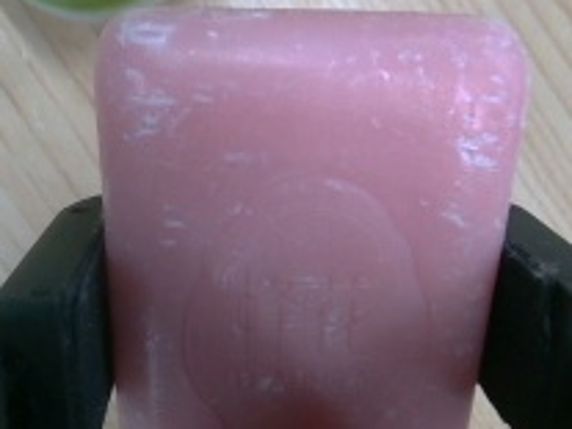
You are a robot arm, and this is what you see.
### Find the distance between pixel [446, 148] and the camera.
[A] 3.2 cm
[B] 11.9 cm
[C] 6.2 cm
[C]

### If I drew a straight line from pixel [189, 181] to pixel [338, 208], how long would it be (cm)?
1.6 cm.

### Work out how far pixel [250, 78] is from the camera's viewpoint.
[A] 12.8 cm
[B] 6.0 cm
[B]

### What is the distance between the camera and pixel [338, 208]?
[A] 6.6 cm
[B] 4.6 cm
[A]

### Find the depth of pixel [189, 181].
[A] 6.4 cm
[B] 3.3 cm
[A]

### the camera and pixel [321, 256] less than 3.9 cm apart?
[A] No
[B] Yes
[A]

